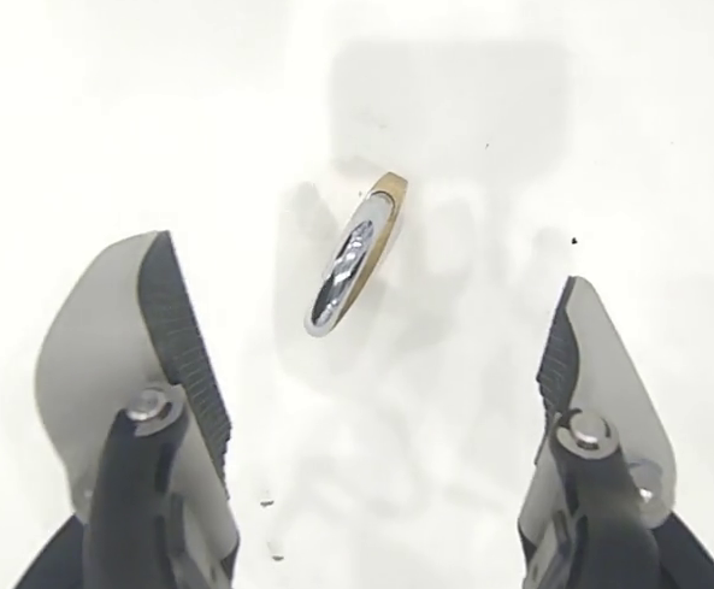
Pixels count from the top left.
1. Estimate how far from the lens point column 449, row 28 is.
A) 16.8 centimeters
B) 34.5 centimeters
A
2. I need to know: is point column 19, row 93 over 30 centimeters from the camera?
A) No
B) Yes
A
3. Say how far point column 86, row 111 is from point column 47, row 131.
1.6 centimeters
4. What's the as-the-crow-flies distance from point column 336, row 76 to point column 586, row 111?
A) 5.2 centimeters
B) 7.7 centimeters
B
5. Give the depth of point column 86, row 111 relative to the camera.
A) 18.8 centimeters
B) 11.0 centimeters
A
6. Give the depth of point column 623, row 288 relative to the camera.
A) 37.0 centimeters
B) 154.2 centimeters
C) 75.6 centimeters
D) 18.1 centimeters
D
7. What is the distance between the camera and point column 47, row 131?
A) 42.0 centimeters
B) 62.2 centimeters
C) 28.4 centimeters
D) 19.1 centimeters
D
